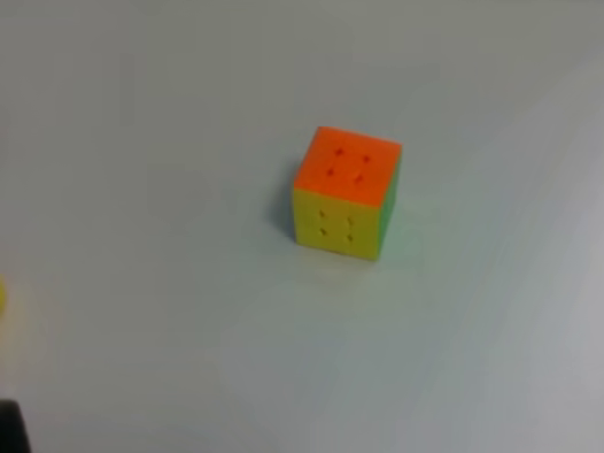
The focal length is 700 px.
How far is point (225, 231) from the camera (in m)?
0.44
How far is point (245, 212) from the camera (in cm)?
45.3
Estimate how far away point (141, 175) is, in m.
0.47
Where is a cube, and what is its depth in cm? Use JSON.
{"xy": [346, 191], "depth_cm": 39.3}
